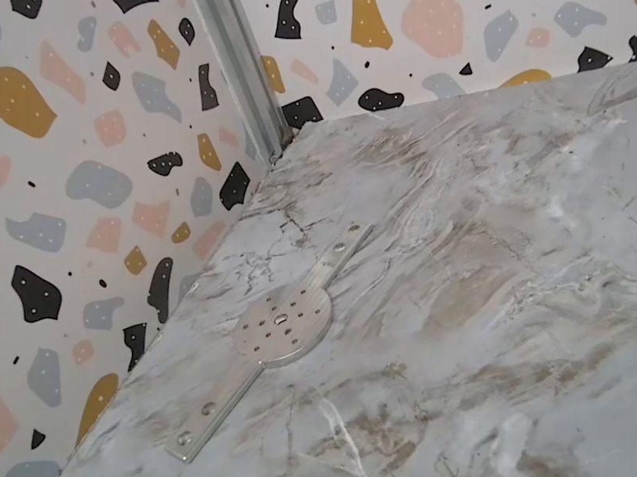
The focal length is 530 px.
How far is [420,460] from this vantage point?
235mm

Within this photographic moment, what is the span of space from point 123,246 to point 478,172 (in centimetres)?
28.9

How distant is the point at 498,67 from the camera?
0.510 meters

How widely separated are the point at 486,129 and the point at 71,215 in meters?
0.335

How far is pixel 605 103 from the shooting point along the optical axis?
0.407 m

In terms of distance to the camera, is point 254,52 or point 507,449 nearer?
point 507,449

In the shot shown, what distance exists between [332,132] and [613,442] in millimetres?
397

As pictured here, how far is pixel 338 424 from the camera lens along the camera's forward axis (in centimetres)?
26.7

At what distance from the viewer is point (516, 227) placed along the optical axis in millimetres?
337

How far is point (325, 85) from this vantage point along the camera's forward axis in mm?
578

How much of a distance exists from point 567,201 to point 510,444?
172 mm

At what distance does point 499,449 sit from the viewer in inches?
8.90

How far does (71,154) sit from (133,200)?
62 millimetres

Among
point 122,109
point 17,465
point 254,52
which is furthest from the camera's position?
point 254,52

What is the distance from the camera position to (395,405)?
26.4 centimetres

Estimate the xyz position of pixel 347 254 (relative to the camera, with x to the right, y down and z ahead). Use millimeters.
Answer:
(21, 12, 374)

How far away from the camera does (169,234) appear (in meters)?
0.483

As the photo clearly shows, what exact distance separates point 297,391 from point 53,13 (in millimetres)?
314

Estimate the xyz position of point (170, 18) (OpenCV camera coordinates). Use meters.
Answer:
(-0.136, -0.188, 0.503)

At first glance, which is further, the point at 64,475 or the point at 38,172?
the point at 38,172

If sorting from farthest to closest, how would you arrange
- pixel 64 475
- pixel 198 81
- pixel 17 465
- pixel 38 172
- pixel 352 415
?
pixel 198 81 → pixel 38 172 → pixel 17 465 → pixel 64 475 → pixel 352 415

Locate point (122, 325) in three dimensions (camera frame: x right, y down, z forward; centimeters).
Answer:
(-16.0, 6.8, 43.0)

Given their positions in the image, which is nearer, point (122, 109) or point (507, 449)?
point (507, 449)
